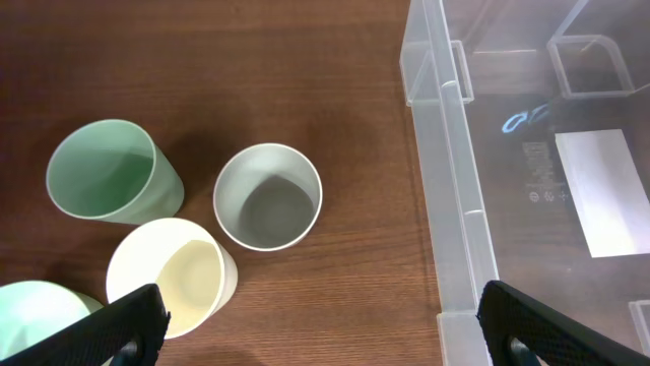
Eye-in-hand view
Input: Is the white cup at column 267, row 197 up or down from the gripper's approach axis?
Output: down
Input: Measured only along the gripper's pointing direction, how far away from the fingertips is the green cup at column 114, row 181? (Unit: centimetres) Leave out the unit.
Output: 19.7
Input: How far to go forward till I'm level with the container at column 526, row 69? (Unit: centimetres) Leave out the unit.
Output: 30.7
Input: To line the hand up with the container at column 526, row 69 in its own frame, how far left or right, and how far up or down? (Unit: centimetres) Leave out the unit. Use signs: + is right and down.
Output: [22.1, -2.7]
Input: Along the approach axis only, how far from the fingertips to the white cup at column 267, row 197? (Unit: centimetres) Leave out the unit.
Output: 20.5
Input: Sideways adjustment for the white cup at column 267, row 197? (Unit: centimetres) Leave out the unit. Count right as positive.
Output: -5.4
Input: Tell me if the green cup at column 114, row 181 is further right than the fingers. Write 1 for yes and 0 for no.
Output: 0
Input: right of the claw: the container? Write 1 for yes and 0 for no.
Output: 1
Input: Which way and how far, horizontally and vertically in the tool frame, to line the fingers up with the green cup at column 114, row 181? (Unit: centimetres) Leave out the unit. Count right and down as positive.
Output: [-19.1, 5.7]
